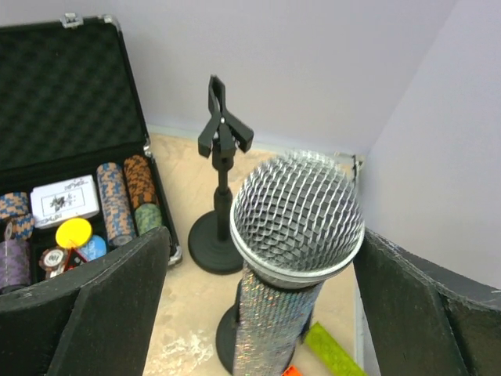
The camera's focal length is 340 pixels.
Tell me how far into the scene the silver microphone sits, measured from the camera. Reply in plain English.
Answer:
Around 0.127 m.
how much to nudge the hand left or right for the silver microphone
Reply in plain English.
Answer:
Just about 0.015 m right.
In the direction the fingers point, how far is the black clip ahead of the jaws? Reply in plain English.
Answer:
It's 0.178 m.
